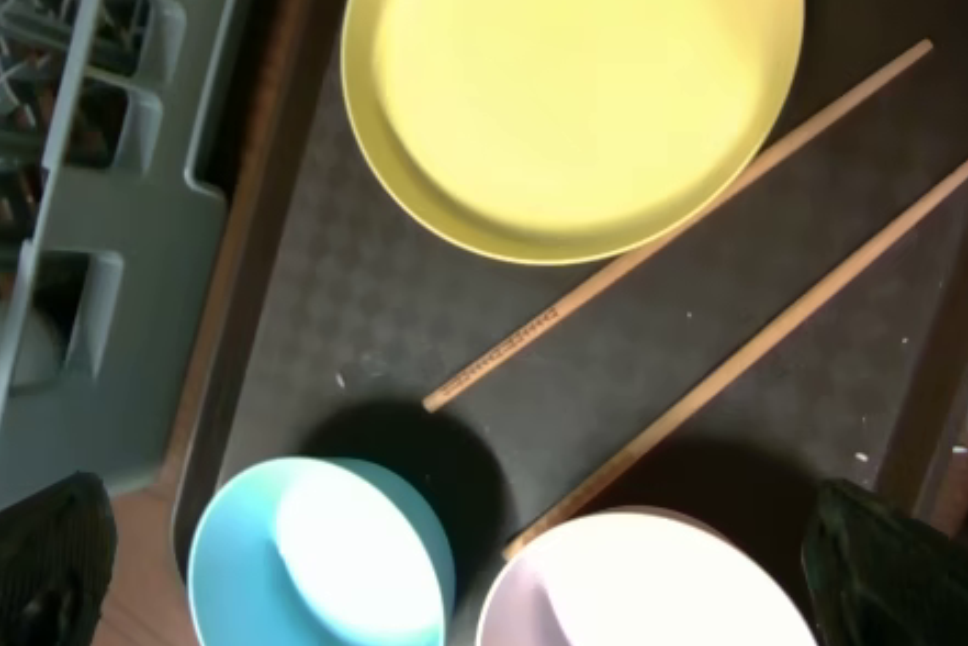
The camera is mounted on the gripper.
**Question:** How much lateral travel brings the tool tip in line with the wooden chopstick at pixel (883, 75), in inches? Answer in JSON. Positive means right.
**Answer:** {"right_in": 6}

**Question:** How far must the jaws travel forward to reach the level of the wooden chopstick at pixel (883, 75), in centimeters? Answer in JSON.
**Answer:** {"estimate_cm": 20}

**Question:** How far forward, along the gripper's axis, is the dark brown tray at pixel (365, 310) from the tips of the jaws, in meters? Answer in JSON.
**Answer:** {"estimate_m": 0.22}

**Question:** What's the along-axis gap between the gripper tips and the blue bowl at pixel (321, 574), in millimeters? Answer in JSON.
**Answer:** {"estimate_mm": 176}

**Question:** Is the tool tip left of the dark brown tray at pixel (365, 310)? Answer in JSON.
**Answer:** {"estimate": false}

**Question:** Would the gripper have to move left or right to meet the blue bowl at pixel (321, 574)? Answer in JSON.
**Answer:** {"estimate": "left"}

